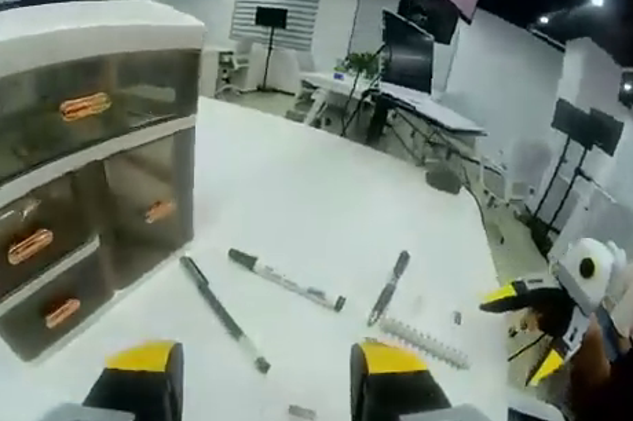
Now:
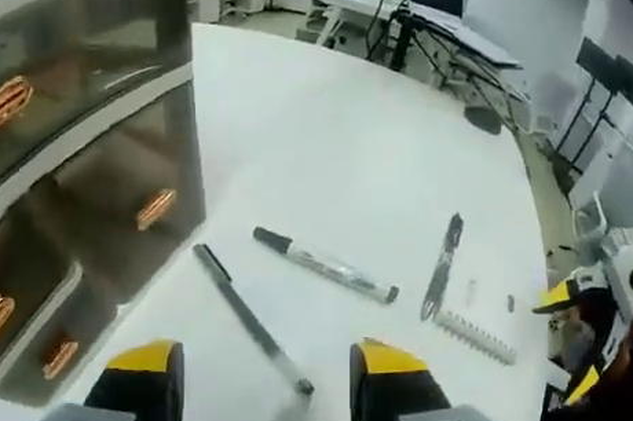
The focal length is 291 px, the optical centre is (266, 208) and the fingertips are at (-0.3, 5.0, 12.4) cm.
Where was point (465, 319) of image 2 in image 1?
[410, 326]
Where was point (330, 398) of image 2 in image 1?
[285, 374]
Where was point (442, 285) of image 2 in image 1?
[387, 300]
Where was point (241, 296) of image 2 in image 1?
[216, 295]
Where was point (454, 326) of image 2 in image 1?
[399, 331]
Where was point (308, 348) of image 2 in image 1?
[268, 336]
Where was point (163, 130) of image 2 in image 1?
[167, 161]
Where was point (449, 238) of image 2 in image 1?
[396, 267]
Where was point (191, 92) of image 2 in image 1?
[192, 137]
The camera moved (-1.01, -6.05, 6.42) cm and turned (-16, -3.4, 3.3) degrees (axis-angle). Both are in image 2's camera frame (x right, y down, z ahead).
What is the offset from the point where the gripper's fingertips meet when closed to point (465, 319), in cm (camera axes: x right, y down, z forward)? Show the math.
Match in image 1: (410, 326)
Lens distortion: too large to triangulate
Depth by eye ≈ 19.4 cm
Right of the camera ≈ 17.1 cm
Down from the camera ≈ 9.5 cm
From the fingertips = (right, down, depth) - fingertips = (17.1, 9.5, 19.4) - (-0.3, 5.0, 12.4) = (17.4, 4.5, 7.0) cm
Is that point where the fingertips would close? no
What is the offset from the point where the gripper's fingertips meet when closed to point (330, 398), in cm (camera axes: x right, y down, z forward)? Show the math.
Match in image 1: (285, 374)
Lens distortion: too large to triangulate
Depth by eye ≈ 16.3 cm
Right of the camera ≈ 4.3 cm
Down from the camera ≈ 12.8 cm
From the fingertips = (right, down, depth) - fingertips = (4.3, 12.8, 16.3) - (-0.3, 5.0, 12.4) = (4.6, 7.8, 3.9) cm
Is that point where the fingertips would close? no
